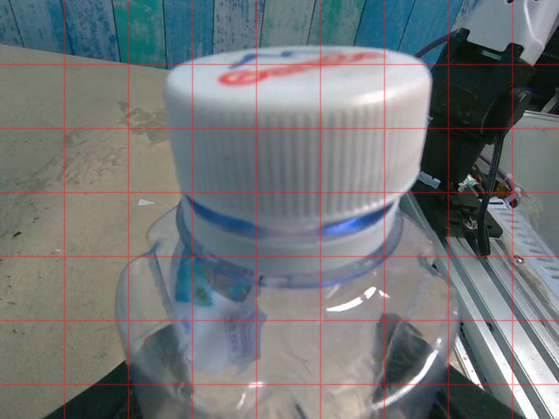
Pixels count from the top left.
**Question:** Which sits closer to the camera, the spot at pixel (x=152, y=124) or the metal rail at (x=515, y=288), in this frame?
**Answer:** the metal rail at (x=515, y=288)

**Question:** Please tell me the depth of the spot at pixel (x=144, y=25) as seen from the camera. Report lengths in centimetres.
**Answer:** roughly 56.6 cm

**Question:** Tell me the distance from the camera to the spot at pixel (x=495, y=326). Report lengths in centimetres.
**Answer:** roughly 25.3 cm

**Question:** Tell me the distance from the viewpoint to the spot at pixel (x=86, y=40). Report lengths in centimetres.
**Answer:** roughly 58.0 cm

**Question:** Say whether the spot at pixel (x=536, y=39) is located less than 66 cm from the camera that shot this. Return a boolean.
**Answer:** true

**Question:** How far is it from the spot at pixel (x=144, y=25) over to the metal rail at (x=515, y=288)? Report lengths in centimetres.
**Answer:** roughly 63.6 cm

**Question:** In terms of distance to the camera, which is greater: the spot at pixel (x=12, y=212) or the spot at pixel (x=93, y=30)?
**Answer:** the spot at pixel (x=93, y=30)

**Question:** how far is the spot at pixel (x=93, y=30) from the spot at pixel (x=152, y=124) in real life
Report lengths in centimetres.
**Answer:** roughly 31.0 cm

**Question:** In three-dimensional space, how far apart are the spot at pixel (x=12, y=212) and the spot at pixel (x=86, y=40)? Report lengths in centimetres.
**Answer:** roughly 45.4 cm

